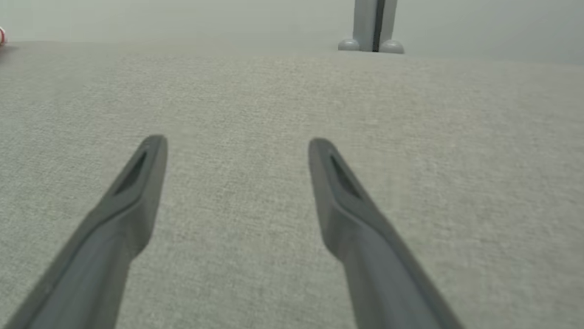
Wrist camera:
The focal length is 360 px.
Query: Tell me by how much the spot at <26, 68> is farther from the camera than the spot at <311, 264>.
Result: around 7.0 inches
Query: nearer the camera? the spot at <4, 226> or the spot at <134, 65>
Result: the spot at <4, 226>
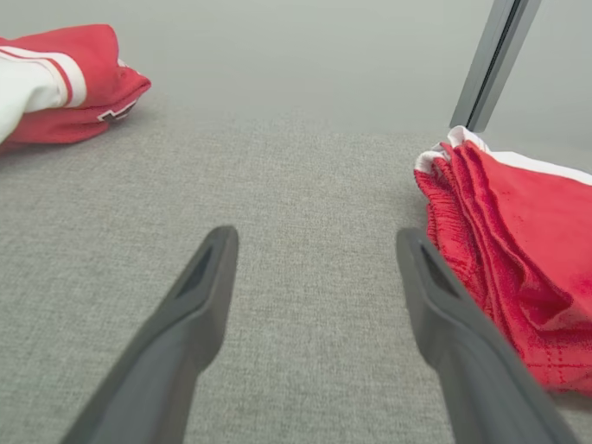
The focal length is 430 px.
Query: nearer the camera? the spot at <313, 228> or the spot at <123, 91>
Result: the spot at <313, 228>
